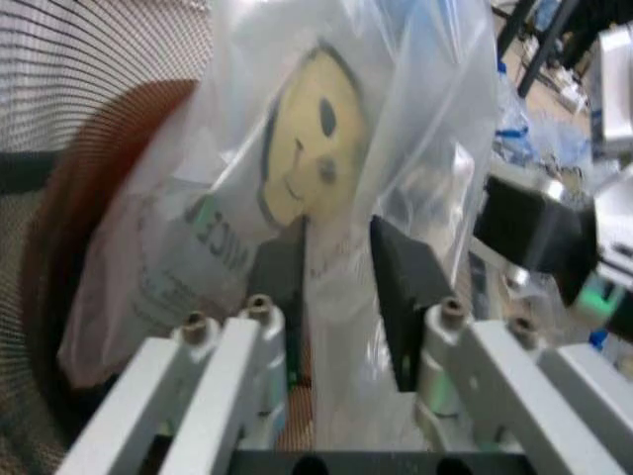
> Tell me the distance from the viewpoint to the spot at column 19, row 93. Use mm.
379 millimetres
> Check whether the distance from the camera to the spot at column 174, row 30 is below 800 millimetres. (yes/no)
yes
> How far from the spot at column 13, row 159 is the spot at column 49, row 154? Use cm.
3.8 centimetres
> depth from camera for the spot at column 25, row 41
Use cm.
35.5 centimetres
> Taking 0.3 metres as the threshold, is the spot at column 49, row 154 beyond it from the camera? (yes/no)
yes
